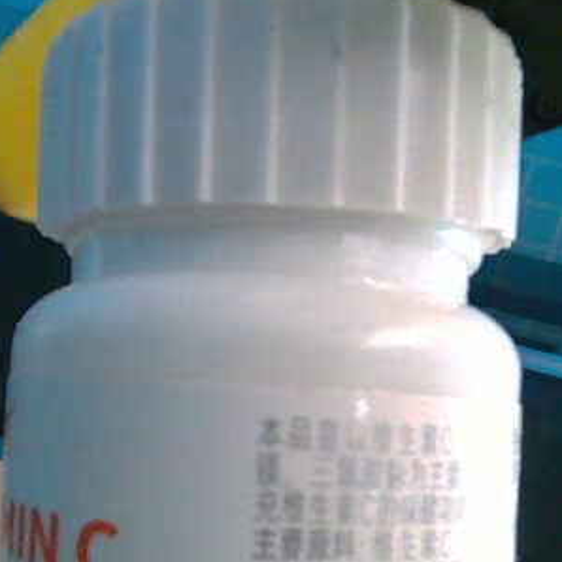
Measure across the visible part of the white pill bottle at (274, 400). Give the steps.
Actual span ≈ 4.3 cm
Edges: (10, 389), (519, 411)
Span in pixels = √((519 - 10)² + (411 - 389)²) = 509 px
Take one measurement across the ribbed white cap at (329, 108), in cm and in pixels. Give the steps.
Actual span ≈ 4.1 cm
Edges: (44, 102), (519, 113)
Span in pixels = √((519 - 44)² + (113 - 102)²) = 475 px
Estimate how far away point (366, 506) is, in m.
0.05
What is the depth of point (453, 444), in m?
0.06
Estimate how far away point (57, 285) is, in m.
0.72
